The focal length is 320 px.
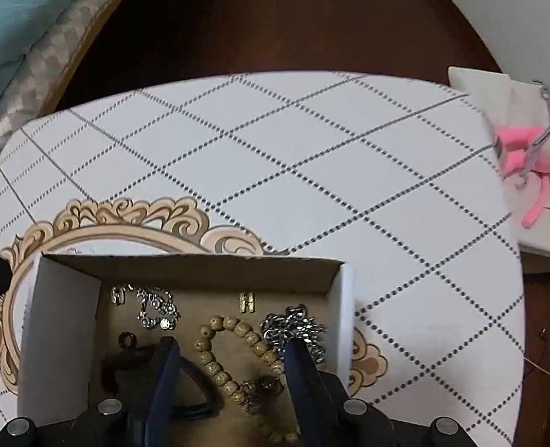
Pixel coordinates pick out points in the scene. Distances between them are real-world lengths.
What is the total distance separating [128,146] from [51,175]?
98mm

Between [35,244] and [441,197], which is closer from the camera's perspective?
[441,197]

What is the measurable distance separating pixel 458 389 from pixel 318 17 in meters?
1.208

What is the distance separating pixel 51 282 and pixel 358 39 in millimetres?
1114

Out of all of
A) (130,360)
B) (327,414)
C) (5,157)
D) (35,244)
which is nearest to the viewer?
(327,414)

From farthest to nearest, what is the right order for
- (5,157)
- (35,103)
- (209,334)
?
(35,103) → (5,157) → (209,334)

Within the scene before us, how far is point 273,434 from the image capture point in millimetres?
160

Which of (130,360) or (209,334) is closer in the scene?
(130,360)

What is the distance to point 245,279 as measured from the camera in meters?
0.173

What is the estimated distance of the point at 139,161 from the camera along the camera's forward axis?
255mm

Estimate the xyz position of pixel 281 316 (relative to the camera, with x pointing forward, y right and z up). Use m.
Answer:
(0.188, 0.005, -0.056)

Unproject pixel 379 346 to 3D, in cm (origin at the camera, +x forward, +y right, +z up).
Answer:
(18.3, 6.9, -7.5)

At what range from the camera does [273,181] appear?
23.3cm

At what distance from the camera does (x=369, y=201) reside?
0.722ft

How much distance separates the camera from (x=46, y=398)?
13.8cm

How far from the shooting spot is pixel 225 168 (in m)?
0.242

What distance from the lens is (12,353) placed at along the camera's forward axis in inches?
7.85

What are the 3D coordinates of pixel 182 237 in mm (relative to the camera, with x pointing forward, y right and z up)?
(224, -67, -9)

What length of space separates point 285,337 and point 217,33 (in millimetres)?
1153

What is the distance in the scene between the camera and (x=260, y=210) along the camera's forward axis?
226 millimetres

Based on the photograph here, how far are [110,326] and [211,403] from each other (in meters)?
0.095

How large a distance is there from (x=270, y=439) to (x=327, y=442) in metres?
0.121

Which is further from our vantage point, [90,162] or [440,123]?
[90,162]
